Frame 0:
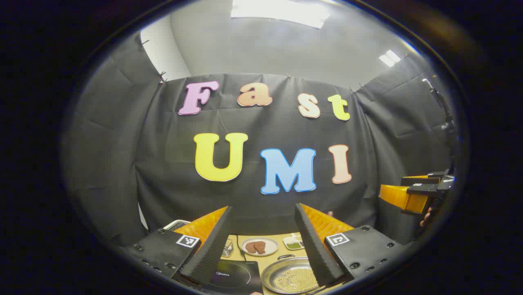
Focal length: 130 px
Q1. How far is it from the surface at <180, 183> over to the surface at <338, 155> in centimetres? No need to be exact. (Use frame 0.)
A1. The distance is about 113 centimetres.

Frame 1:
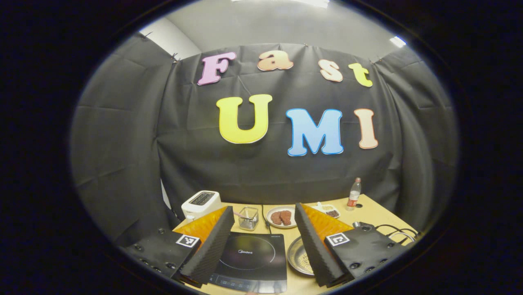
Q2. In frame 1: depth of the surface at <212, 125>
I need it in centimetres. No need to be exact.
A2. Roughly 76 centimetres from the viewpoint.

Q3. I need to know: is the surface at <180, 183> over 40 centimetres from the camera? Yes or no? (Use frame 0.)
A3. Yes

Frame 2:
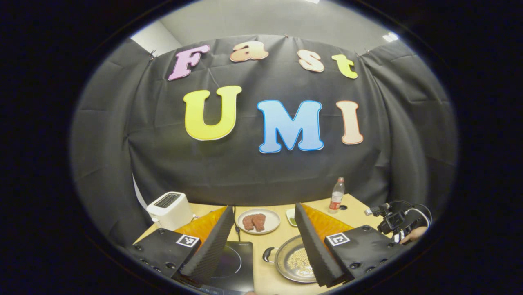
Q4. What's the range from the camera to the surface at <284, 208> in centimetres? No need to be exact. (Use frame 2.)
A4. 68 centimetres or so.

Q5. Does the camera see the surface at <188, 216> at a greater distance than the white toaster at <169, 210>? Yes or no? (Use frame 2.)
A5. Yes

